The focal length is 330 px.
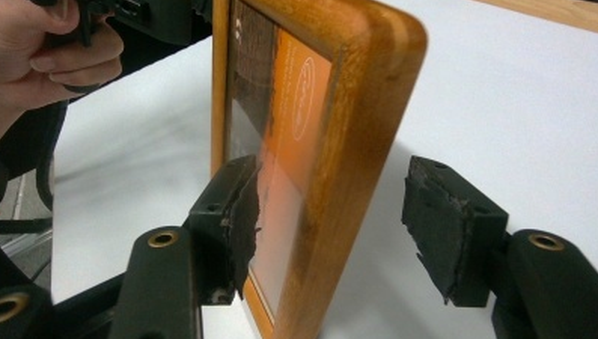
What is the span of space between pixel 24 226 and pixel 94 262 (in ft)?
3.861

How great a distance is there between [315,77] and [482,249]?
5.5 centimetres

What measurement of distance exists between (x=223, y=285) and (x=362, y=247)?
14.7cm

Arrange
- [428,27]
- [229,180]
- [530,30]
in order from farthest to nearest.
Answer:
[428,27], [530,30], [229,180]

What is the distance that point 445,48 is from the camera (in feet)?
1.083

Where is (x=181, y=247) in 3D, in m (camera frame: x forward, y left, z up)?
(0.067, 0.024, -0.016)

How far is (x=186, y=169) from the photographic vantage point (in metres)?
0.307

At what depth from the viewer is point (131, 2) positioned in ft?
0.502

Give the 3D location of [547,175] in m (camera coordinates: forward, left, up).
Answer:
(0.212, -0.162, -0.004)

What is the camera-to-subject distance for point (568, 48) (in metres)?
0.285

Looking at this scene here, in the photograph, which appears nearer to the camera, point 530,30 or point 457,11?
point 530,30

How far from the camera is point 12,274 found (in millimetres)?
419

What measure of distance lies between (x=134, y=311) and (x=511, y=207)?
22.0 centimetres

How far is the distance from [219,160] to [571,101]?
0.866ft

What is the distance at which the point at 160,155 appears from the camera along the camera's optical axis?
1.087ft

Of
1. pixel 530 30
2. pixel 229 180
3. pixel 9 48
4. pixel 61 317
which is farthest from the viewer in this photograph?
pixel 530 30

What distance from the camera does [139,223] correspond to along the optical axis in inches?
10.87

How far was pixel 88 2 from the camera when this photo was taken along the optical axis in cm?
17.1

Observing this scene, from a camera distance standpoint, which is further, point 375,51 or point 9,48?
point 9,48

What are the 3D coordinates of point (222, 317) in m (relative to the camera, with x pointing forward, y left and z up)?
(0.204, 0.048, -0.092)

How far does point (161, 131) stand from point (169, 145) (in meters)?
0.030

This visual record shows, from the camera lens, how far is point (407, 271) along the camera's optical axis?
7.66 inches
